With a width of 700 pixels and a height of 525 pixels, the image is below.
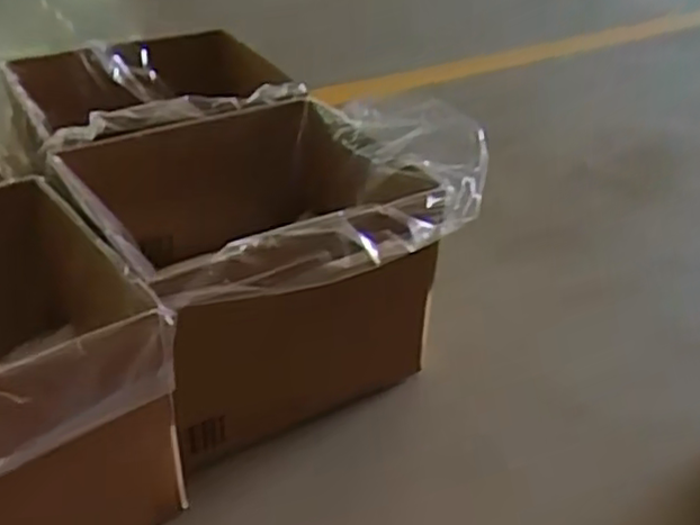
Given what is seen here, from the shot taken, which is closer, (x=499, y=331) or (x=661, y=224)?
(x=499, y=331)

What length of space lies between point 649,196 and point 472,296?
0.443m

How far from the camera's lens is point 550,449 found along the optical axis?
1046 millimetres

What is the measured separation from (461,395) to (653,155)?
727 millimetres

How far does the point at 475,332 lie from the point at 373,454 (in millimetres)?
278

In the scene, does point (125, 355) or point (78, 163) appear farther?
point (78, 163)

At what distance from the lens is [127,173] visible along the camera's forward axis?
1038mm

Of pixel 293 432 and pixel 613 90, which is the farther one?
pixel 613 90

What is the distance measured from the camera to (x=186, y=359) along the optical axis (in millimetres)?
854

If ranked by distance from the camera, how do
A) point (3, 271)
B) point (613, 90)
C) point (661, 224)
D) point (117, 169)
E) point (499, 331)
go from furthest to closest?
point (613, 90), point (661, 224), point (499, 331), point (117, 169), point (3, 271)

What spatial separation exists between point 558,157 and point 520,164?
8.6cm

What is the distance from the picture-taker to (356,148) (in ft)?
3.284

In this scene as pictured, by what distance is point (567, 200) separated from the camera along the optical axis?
143.8 centimetres

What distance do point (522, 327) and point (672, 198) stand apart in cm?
44.1

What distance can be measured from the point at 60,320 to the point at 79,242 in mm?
119

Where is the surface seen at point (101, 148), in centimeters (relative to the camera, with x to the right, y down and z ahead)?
(-32.6, -14.9, 99.8)

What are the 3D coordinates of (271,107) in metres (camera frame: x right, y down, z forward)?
(-0.110, -0.218, 1.074)

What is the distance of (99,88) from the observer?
1248 mm

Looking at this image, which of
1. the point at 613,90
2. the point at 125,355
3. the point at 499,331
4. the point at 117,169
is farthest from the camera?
the point at 613,90

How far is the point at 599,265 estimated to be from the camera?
129.3 centimetres

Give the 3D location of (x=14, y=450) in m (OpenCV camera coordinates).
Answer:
(-0.291, 0.163, 0.657)

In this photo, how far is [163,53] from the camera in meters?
1.204

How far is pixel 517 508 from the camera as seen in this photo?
99.7 cm
